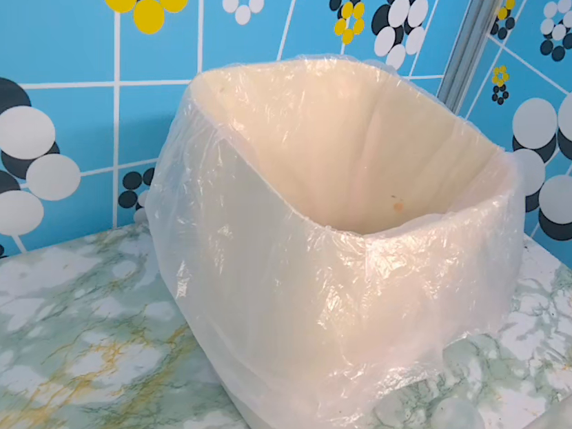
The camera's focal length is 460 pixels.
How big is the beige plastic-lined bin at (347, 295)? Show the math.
Actual span ~ 25.6 cm
Opposite edges: (205, 73), (435, 364)
Span in the image = sqrt((435 - 205)**2 + (364 - 73)**2) = 371 px
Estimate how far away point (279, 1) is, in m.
0.576
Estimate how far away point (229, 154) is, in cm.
28.6
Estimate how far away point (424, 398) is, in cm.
52.5
